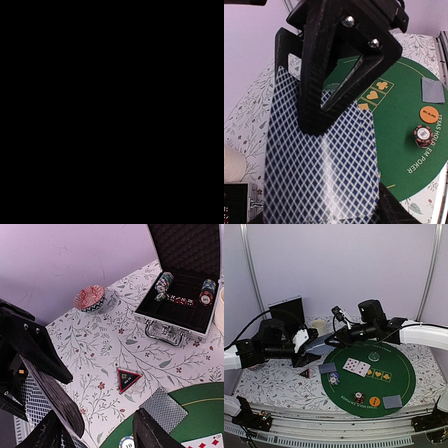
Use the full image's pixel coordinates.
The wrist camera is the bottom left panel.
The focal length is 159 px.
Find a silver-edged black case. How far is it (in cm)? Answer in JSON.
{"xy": [183, 294], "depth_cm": 40.8}
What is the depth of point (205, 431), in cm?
20.8
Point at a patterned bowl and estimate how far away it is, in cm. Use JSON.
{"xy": [89, 298], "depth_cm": 56.4}
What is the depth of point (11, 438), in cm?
36.7
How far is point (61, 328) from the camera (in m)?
0.57
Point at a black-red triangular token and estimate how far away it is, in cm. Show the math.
Position in the image: (129, 379)
Edge pixels: (118, 381), (139, 379)
Span in the image = sqrt((139 - 118)**2 + (381 - 379)**2) = 21 px
Real span ~ 4.8 cm
Distance = focal length * real span / span in the image = 159 * 4.8 / 21 = 36.3 cm
